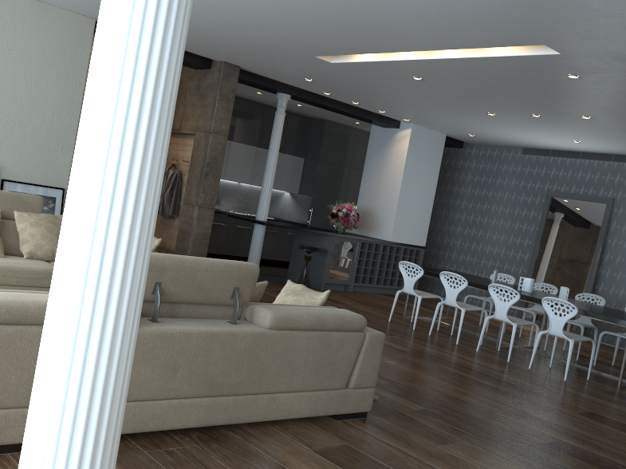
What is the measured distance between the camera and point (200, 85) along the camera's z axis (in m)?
9.91

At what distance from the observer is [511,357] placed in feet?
26.7

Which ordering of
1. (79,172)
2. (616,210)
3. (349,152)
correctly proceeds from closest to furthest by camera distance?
1. (79,172)
2. (616,210)
3. (349,152)

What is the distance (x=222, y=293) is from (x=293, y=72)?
590 centimetres

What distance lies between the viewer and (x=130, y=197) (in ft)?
4.35

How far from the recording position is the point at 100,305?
1325 millimetres

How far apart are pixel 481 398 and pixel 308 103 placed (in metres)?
6.60

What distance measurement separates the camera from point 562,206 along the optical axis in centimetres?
1170

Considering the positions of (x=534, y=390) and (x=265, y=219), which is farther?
(x=265, y=219)

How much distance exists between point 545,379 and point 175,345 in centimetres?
479

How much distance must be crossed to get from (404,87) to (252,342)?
5695mm

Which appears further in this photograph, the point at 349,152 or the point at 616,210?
the point at 349,152

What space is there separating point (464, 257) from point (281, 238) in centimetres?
347

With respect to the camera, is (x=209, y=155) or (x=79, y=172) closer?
(x=79, y=172)

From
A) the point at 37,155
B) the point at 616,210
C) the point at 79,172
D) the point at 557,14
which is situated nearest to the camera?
the point at 79,172

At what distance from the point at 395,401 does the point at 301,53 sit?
439 centimetres

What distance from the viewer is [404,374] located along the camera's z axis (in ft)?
20.6

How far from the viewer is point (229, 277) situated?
4.03 metres

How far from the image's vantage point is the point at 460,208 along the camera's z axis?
1335 cm

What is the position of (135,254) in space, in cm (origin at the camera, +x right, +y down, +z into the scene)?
(-33, 4, 135)

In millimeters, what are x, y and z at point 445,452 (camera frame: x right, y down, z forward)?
(810, 1335, 4295)

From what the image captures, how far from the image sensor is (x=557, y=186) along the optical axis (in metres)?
11.9

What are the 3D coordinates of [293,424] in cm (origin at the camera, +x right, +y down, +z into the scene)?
(-12, 116, 433)
